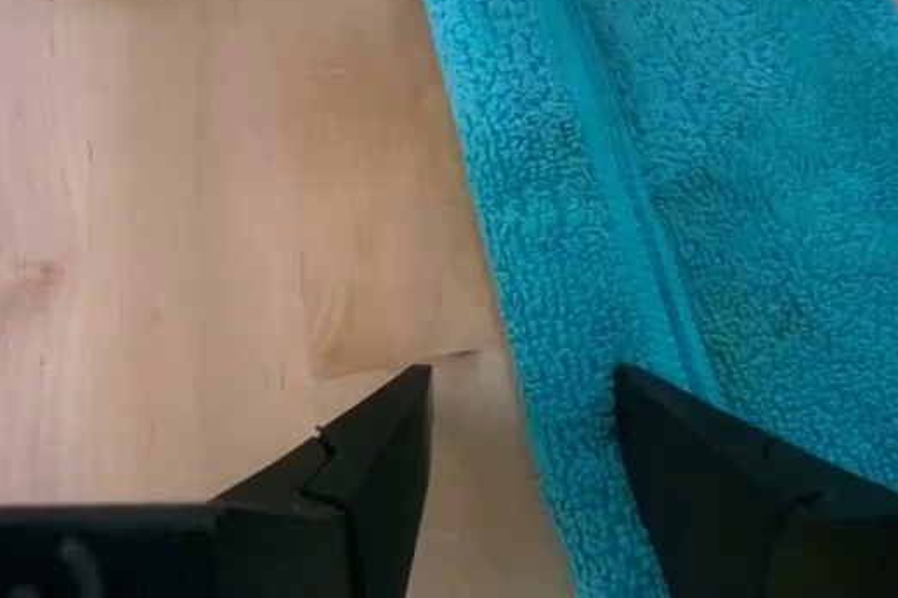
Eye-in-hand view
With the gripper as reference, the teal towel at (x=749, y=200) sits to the right.
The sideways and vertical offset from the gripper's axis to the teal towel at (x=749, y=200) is 2.1 inches to the right and 1.2 inches up.
